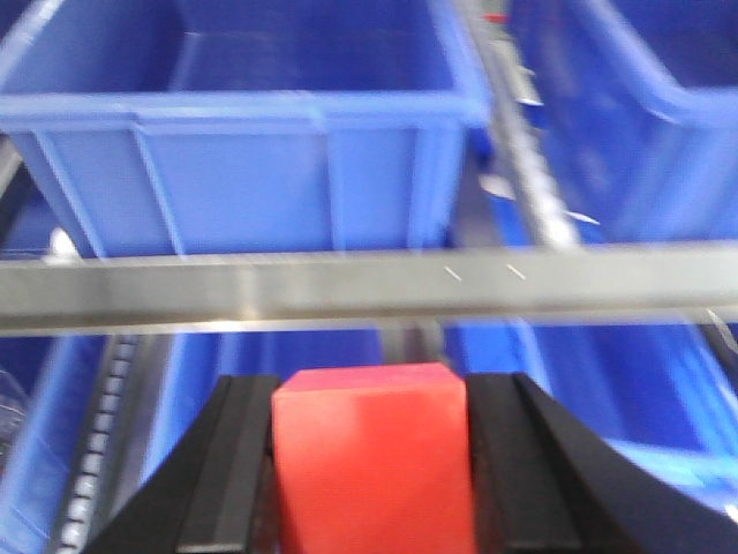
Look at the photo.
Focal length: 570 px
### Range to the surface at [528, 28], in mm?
About 758 millimeters from the camera.

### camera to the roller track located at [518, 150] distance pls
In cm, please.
About 65.8 centimeters.

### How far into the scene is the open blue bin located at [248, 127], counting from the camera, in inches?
I'd estimate 16.5 inches.

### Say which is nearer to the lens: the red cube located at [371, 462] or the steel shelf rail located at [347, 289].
The red cube is in front.

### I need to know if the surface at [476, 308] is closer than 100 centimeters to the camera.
Yes.

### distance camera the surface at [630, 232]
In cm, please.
The camera is 53.5 centimeters from the surface at [630, 232].

